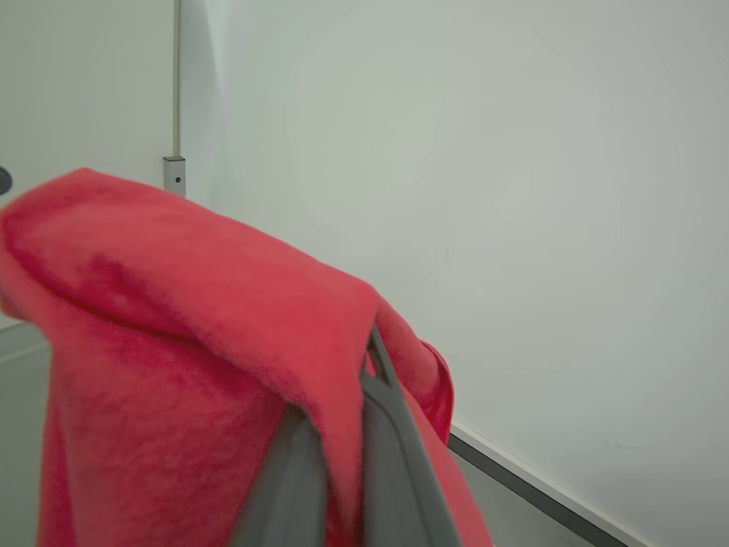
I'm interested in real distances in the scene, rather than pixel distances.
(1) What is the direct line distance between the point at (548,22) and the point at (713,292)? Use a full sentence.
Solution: A straight line from the point at (548,22) to the point at (713,292) would be 0.309 metres long.
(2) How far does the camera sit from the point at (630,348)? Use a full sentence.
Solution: In this image, the depth of the point at (630,348) is roughly 0.405 metres.
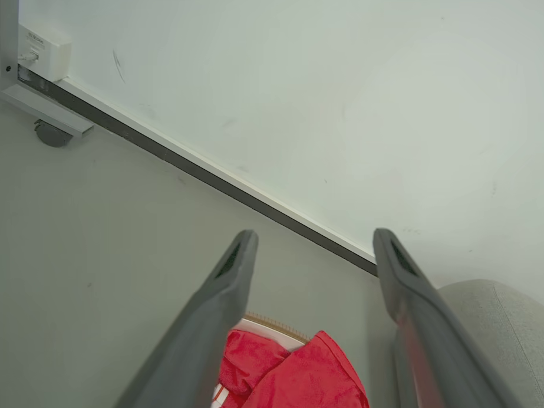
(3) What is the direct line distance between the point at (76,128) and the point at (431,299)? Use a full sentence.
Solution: A straight line from the point at (76,128) to the point at (431,299) would be 0.724 metres long.
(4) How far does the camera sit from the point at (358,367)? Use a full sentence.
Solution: In this image, the depth of the point at (358,367) is roughly 0.638 metres.
